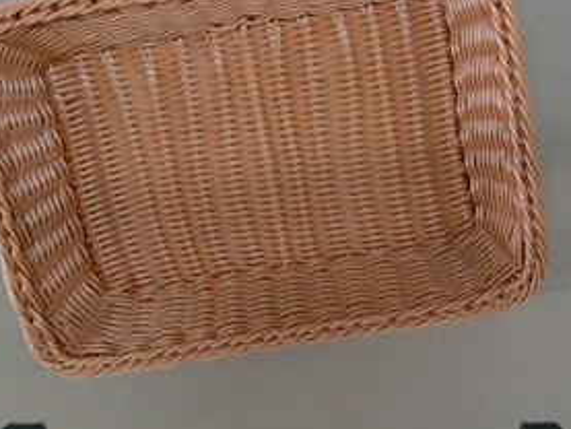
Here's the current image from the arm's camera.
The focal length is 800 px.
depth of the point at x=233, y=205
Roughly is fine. About 57 centimetres.
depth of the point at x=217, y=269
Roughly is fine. About 58 centimetres.
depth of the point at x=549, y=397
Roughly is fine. About 59 centimetres.
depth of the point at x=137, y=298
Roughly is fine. About 58 centimetres.
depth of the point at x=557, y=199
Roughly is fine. About 55 centimetres.
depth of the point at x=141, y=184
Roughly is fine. About 57 centimetres.
